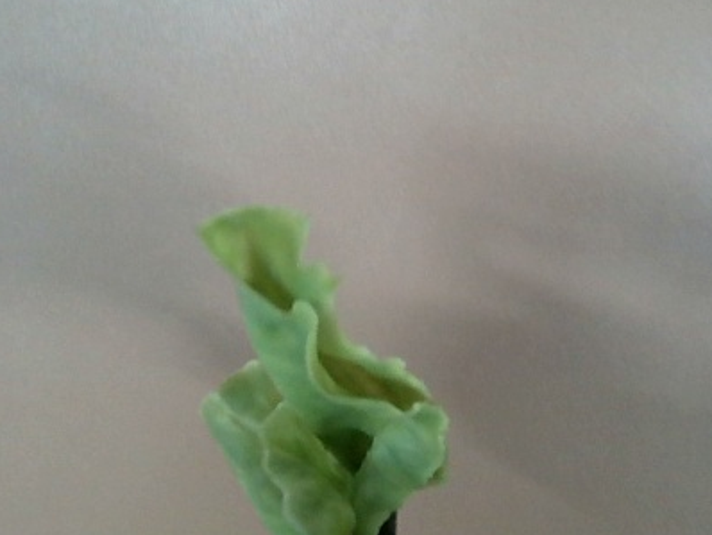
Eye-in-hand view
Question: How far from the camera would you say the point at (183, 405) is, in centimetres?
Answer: It's 29.1cm away.

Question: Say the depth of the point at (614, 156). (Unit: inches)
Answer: Estimated at 9.5in.

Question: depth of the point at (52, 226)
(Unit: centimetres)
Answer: It's 27.8cm away.

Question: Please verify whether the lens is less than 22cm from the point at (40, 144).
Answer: no

